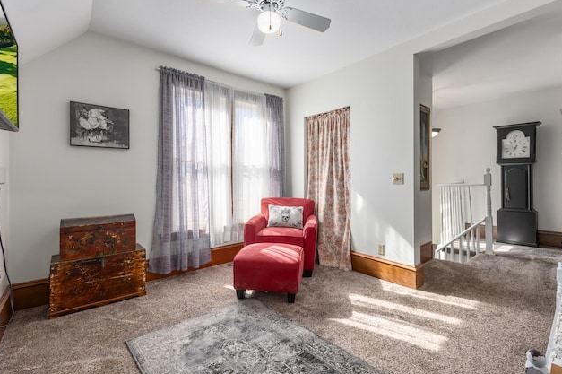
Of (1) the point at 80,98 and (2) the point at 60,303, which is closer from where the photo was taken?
(2) the point at 60,303

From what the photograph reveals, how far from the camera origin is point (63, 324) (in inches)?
81.8

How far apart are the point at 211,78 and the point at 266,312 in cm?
292

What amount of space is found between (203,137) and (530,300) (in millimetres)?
3777

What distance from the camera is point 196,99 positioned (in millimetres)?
3341

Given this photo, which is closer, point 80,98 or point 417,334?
point 417,334

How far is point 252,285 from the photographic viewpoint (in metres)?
2.46

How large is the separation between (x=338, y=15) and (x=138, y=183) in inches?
104

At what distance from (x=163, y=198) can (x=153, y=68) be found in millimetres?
1502

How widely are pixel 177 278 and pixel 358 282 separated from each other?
2078 mm

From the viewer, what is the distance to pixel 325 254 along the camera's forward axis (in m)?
3.66

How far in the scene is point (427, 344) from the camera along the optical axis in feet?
5.93

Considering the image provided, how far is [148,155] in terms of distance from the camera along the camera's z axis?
3042 millimetres

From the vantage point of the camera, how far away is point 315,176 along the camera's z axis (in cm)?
394

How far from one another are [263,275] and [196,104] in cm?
223

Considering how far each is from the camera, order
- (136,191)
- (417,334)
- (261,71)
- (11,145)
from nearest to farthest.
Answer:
(417,334), (11,145), (136,191), (261,71)

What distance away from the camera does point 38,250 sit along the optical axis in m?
2.44

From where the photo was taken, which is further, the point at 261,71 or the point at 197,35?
the point at 261,71

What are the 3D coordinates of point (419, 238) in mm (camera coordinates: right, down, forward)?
(1521, 559, 2911)

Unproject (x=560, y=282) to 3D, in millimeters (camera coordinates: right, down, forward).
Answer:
(1603, 545, 1523)

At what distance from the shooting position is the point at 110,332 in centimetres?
197

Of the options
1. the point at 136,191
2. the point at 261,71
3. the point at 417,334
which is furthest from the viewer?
the point at 261,71

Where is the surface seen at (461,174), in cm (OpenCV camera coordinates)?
(364, -25, 537)
